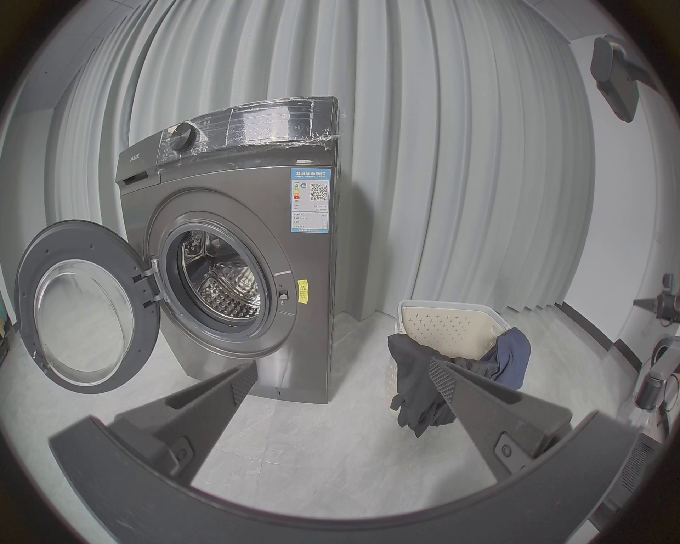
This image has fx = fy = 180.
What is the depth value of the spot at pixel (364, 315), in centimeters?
From the lens, the spot at pixel (364, 315) is about 103 centimeters away.

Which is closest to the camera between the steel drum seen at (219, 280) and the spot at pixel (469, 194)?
In the depth comparison of the steel drum seen at (219, 280) and the spot at pixel (469, 194), the closer one is the steel drum seen at (219, 280).

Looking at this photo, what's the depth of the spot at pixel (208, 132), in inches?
The distance from the camera to the spot at pixel (208, 132) is 9 inches.

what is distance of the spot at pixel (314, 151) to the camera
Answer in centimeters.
The spot at pixel (314, 151) appears at a camera distance of 26 centimeters.

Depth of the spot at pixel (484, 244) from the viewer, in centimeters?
Relative to the camera, the spot at pixel (484, 244) sits at a depth of 92 centimeters.

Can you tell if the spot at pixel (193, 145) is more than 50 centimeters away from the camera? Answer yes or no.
No.

